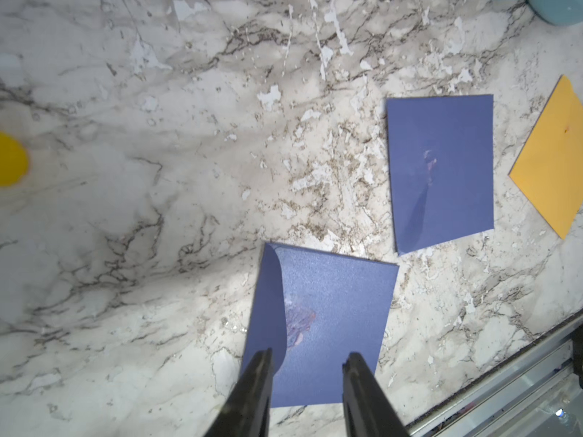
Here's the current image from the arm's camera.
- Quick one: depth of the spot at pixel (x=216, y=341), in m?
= 0.161
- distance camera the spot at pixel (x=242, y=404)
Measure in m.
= 0.067
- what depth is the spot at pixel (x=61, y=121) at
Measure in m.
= 0.131
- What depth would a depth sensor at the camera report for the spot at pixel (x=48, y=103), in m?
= 0.129
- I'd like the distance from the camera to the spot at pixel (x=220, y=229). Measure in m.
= 0.155
